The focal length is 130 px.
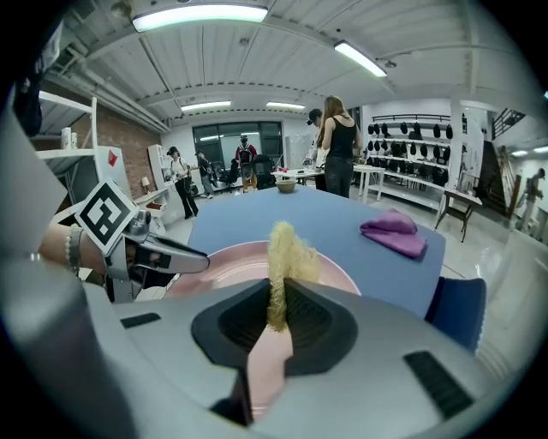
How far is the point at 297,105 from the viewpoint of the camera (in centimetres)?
325.3

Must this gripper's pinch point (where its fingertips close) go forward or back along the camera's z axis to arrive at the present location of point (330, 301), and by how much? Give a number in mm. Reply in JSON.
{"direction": "back", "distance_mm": 46}

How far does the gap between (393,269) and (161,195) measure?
10.408 ft

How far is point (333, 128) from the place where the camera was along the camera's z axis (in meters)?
0.999

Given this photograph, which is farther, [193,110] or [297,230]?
[193,110]

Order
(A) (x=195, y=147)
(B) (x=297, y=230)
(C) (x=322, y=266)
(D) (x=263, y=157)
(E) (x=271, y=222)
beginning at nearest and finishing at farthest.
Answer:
1. (C) (x=322, y=266)
2. (B) (x=297, y=230)
3. (E) (x=271, y=222)
4. (D) (x=263, y=157)
5. (A) (x=195, y=147)

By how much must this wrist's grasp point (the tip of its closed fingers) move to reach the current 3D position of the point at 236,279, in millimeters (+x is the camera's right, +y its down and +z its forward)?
(-62, 54, 88)

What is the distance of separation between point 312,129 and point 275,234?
20.305ft

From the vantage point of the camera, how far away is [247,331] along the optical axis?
0.220 feet

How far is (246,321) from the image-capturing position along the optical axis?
67 mm

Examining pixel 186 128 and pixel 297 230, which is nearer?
pixel 297 230

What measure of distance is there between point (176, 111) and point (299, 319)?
4.905 m

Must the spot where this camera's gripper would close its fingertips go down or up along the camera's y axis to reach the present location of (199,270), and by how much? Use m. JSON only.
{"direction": "down", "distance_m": 0.032}

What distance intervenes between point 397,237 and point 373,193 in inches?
134.18

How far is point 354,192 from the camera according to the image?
9.580ft

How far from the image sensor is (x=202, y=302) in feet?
0.181

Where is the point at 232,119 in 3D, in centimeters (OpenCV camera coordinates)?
(-163.1, -339.6, 383.4)

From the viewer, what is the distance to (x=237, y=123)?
3.930 m

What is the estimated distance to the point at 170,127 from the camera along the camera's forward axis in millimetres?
3027

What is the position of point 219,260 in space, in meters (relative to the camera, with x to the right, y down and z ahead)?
(-0.102, 0.078, 0.205)

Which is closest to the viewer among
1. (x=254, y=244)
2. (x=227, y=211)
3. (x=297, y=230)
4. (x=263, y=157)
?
(x=254, y=244)

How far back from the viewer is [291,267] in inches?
4.53

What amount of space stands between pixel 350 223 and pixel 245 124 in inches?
203.09

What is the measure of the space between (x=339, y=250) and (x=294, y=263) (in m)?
0.165

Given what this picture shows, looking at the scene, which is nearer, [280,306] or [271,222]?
[280,306]

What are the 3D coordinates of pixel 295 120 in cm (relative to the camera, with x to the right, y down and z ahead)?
(70.7, -382.4, 451.1)

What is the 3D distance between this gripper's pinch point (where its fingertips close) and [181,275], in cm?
15.4
